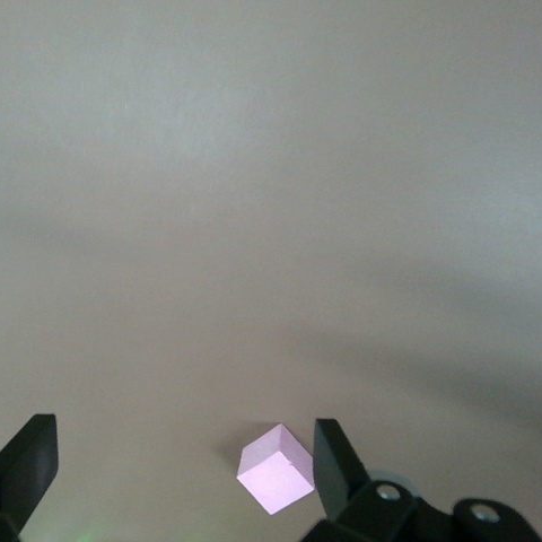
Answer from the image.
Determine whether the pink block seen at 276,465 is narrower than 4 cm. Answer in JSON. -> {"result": false}
